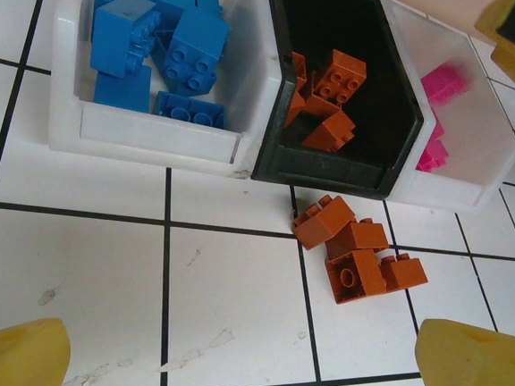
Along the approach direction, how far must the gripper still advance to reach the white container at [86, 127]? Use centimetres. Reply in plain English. The remaining forward travel before the fingers are even with the white container at [86, 127] is 12.0 centimetres.
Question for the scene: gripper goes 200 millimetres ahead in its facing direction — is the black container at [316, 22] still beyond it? Yes
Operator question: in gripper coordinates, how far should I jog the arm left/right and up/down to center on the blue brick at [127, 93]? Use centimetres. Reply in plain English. Aligning the claw with the blue brick at [127, 93] in the end effector's frame takes 6.8 centimetres left and 3.9 centimetres up.
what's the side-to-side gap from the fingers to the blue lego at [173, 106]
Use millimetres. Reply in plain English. Seen from the wrist camera, the blue lego at [173, 106] is offset from the fingertips by 46 millimetres left.
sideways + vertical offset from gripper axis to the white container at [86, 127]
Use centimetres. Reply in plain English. In the gripper's frame, pointing the fingers straight at the white container at [86, 127] calls for a shift of 8.3 centimetres left and 2.7 centimetres up.
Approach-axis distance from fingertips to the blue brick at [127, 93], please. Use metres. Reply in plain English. The fingertips would draw level with the blue brick at [127, 93] after a forward move of 0.152 metres.
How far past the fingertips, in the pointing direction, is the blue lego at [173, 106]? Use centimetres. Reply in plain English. To be level with the blue lego at [173, 106], the gripper must still advance 17.8 centimetres.
